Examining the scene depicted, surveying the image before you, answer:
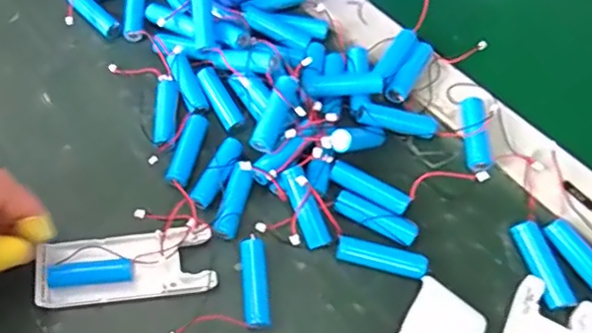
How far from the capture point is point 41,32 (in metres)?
0.418

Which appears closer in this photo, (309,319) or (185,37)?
(309,319)

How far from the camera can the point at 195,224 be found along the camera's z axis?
350mm

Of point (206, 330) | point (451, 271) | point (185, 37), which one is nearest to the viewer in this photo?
point (206, 330)

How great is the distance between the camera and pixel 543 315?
35.7cm

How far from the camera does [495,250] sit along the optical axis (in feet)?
1.256

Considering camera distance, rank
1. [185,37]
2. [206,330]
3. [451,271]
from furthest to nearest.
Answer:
[185,37], [451,271], [206,330]

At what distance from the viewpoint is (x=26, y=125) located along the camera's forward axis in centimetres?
38.4

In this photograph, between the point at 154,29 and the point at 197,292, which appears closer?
the point at 197,292

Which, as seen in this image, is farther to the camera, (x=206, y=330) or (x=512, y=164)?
(x=512, y=164)

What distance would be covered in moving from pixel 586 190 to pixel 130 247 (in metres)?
0.286

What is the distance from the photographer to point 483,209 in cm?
39.3

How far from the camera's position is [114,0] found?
43.7 cm

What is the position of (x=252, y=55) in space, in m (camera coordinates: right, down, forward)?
(-0.031, -0.075, 0.392)

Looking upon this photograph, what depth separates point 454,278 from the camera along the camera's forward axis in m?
0.373

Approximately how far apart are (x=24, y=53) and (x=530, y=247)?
0.364 m

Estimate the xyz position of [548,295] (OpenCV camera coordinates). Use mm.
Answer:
(138, 72, 363)

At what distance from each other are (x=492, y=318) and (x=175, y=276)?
183mm

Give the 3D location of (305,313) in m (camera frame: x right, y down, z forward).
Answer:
(0.003, 0.086, 0.350)

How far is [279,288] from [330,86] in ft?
0.449

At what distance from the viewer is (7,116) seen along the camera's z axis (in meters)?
0.385

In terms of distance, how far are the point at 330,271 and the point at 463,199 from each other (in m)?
0.099

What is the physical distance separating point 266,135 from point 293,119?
2.3 cm
